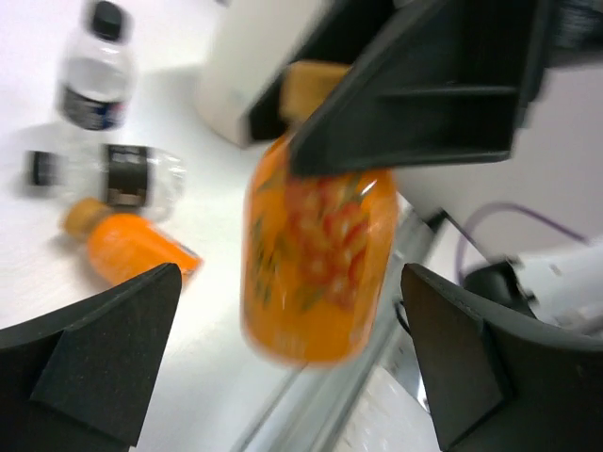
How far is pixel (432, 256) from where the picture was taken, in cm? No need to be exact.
65cm
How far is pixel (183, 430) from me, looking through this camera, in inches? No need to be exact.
12in
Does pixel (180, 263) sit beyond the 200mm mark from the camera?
yes
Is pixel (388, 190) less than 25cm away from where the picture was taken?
yes
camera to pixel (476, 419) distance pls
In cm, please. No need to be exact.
9cm
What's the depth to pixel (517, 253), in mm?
738mm
